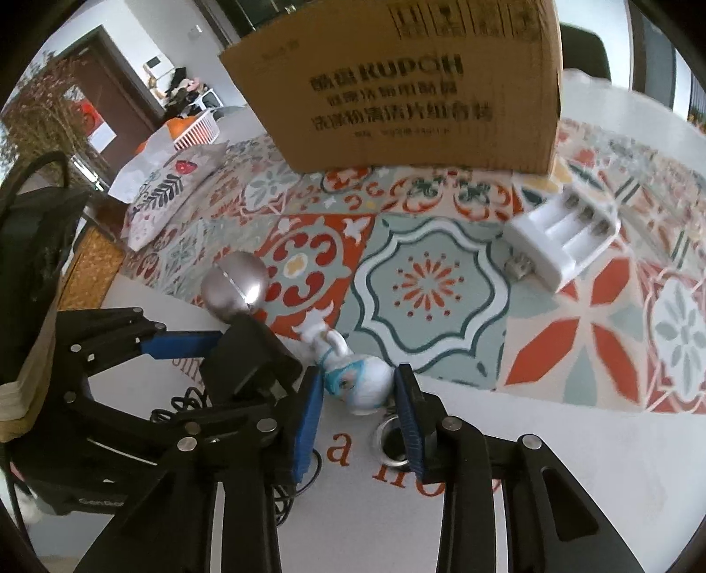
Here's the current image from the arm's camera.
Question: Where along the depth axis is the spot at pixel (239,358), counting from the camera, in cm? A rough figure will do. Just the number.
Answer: 13

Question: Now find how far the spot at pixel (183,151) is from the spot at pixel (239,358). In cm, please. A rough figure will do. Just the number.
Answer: 39

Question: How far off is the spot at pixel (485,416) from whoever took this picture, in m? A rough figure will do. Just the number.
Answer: 0.10

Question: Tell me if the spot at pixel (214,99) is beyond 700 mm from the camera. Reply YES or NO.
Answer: YES

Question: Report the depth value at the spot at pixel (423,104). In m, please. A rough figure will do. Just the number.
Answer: 0.14

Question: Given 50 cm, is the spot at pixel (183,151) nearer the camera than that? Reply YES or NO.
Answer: YES

